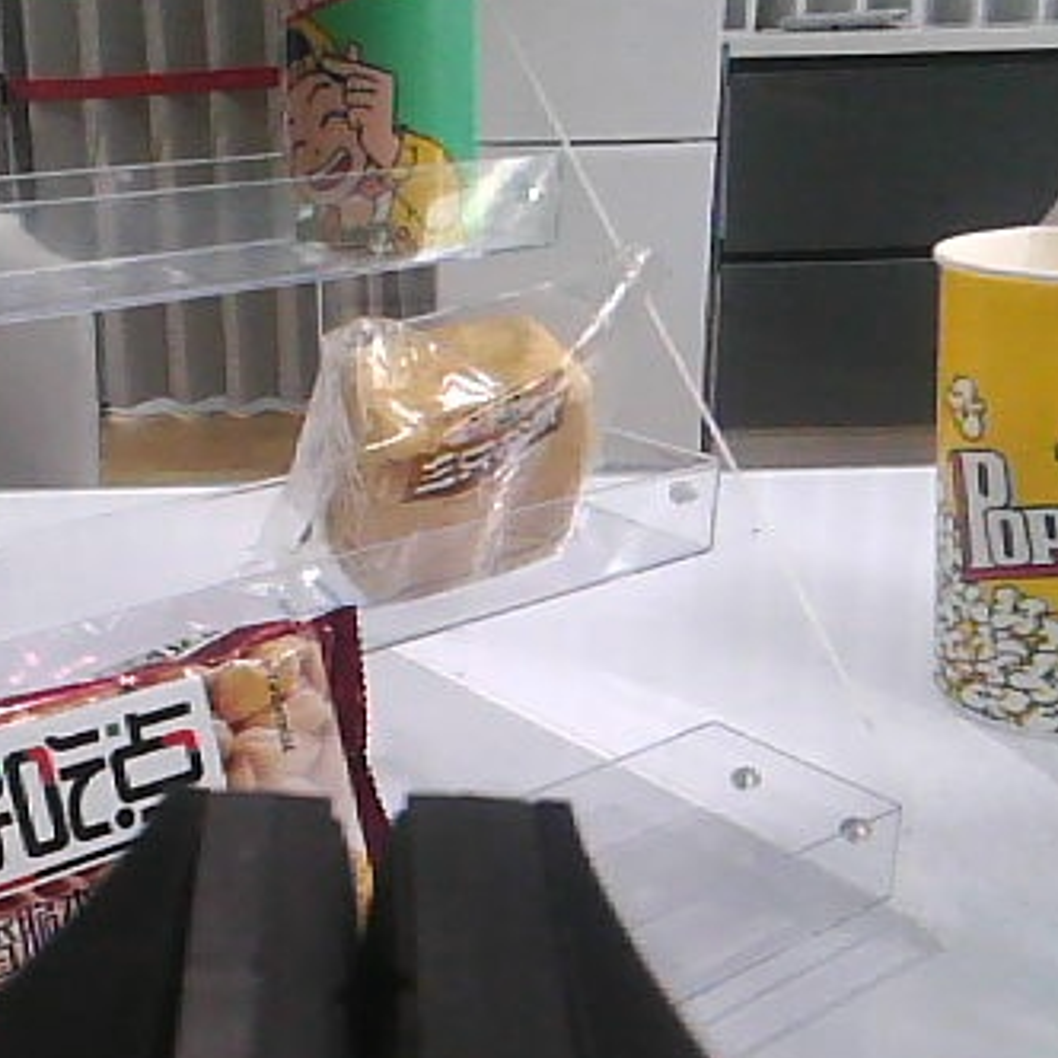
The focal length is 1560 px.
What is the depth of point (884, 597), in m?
0.734
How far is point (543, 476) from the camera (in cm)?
45.1
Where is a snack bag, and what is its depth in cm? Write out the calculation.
Pixel: (447, 444)
Endpoints: (318, 372), (594, 453)
Span in the image = √((594 − 318)² + (453 − 372)²) = 288 px
Physical span ≈ 8.5 cm
Depth = focal length × physical span ÷ span in the image = 1560 × 8.5 ÷ 288 = 46.0 cm
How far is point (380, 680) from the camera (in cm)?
66.2
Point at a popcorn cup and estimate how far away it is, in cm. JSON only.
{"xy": [1050, 540], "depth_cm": 56.3}
